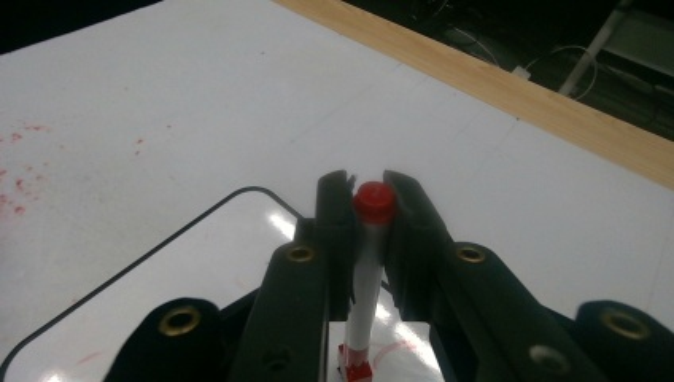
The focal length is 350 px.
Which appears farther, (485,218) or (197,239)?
(485,218)

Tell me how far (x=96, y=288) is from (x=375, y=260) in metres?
0.172

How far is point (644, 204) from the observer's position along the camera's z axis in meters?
0.241

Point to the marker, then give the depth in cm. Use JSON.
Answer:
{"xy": [367, 269], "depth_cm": 9.7}

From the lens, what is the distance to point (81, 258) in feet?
0.646

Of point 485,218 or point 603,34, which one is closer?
point 485,218

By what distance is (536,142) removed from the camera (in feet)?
0.907

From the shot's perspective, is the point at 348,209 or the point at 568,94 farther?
the point at 568,94

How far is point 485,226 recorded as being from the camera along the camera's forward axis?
0.223 m

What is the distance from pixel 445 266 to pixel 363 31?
0.397 meters

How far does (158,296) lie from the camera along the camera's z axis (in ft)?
0.596

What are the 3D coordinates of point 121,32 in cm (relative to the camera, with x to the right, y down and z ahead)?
(-21.9, -16.1, 35.0)

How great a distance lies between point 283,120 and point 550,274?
21.4cm

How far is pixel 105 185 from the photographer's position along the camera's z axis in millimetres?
230

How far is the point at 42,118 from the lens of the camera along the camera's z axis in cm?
26.8

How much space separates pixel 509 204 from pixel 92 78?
0.356 metres

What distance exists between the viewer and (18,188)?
225mm

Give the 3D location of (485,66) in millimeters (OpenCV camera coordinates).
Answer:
(164, -137, 377)
